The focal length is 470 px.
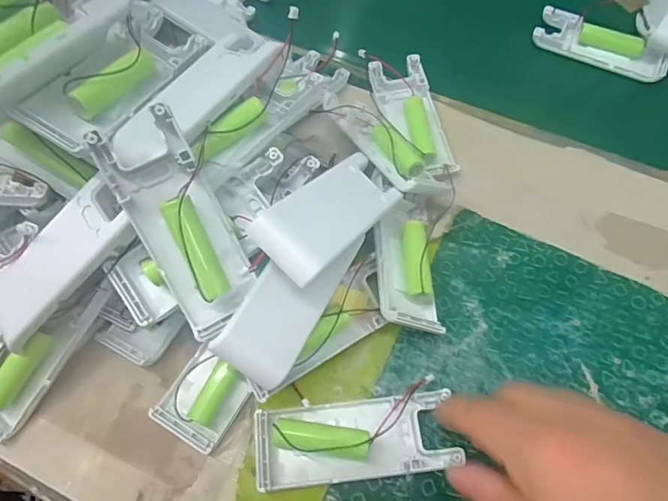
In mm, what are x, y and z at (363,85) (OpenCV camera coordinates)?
(23, -129, 364)

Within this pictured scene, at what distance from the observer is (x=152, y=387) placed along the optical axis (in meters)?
0.265

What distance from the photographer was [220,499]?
0.785ft

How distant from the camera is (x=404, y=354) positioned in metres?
0.272

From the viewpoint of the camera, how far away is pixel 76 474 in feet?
0.812

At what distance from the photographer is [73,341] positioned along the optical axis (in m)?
0.251

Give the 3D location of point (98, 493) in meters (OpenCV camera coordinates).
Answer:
(-0.123, 0.126, 0.244)

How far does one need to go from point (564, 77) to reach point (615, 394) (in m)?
0.695

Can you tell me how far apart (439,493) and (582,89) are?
0.771 meters

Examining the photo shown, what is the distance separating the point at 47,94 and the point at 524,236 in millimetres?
280

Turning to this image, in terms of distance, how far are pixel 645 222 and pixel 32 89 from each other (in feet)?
1.186

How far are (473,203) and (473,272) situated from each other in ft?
0.159

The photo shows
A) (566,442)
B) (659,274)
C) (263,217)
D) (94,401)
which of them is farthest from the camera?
(659,274)

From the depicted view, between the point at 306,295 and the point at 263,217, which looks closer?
the point at 263,217

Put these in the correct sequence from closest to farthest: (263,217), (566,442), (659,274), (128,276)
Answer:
(566,442) → (263,217) → (128,276) → (659,274)

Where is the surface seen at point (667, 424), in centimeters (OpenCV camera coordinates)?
(18.2, 9.5, 25.6)

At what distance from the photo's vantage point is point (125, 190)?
210mm

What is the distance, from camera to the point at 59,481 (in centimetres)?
24.6

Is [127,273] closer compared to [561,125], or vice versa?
[127,273]

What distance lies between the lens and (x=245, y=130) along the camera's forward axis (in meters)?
0.249

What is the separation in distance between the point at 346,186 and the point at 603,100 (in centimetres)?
73.1

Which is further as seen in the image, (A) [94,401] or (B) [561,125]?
(B) [561,125]

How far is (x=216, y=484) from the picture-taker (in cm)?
24.3
